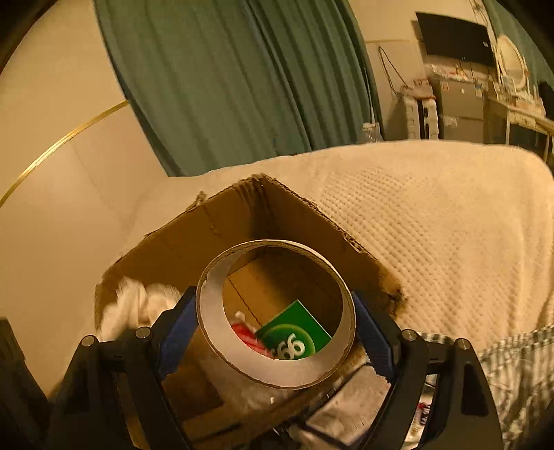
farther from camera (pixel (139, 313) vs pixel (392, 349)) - pixel (139, 313)
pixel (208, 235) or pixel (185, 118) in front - pixel (208, 235)
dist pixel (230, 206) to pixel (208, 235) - 5 cm
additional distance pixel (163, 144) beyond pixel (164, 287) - 58 cm
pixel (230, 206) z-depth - 27 cm
